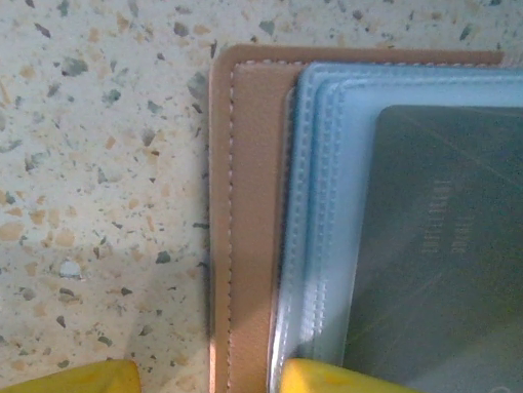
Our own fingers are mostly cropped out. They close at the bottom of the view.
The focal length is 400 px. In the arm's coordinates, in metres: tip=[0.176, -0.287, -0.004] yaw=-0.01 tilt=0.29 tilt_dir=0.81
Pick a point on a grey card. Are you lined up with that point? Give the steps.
Grey card: at (449, 252)
Spot straight below the gripper: (208, 378)
Offset right in the image ≈ 0.049 m
Offset up in the image ≈ 0.031 m
Image right, in the arm's axes = (cos(yaw), sin(yaw)) = (cos(-0.01), sin(-0.01)) = (1.000, -0.010)
Image up, in the arm's axes = (-sin(yaw), cos(yaw)) = (0.010, 1.000)
Move = offset right × image right + offset up × image up = 0.049 × (1.000, -0.010) + 0.031 × (0.010, 1.000) = (0.049, 0.031) m
Goal = tip + move = (0.176, -0.287) + (0.049, 0.031) = (0.225, -0.256) m
Length of the move = √(0.049² + 0.031²) = 0.058 m
Lined up (within 0.02 m)? 0.058 ≥ 0.02, so no
